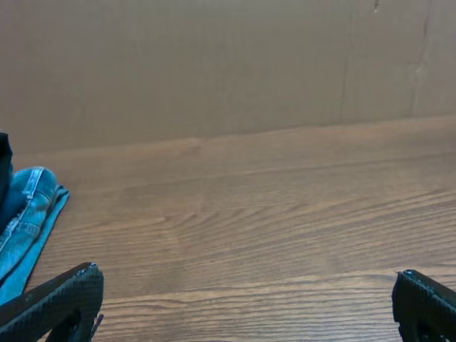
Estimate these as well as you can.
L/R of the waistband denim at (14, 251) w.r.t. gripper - left
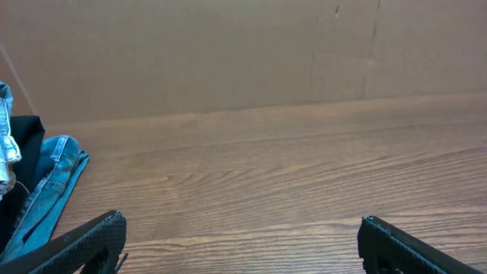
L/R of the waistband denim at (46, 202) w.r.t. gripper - left
